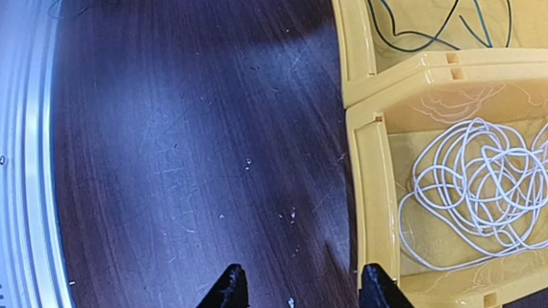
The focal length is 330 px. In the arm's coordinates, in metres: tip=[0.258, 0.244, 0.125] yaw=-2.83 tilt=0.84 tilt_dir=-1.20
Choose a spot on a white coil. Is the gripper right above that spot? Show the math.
White coil: at (486, 190)
Spot straight below the gripper: (315, 263)
Gap right in the picture ≈ 0.120 m
Gap up in the picture ≈ 0.038 m
Picture right, in the arm's axes = (cos(yaw), sin(yaw)) = (cos(-2.83), sin(-2.83)) = (-0.952, -0.307)
Picture up, in the arm's axes = (-sin(yaw), cos(yaw)) = (0.307, -0.952)
Move = gap right · picture right + gap up · picture up = 0.120 · (-0.952, -0.307) + 0.038 · (0.307, -0.952) = (-0.103, -0.073) m
Goal = tip + move = (0.258, 0.244) + (-0.103, -0.073) = (0.155, 0.171) m
Distance to move = √((-0.103)² + (-0.073)²) = 0.126 m
Lined up (within 0.02 m)? 0.126 ≥ 0.02, so no
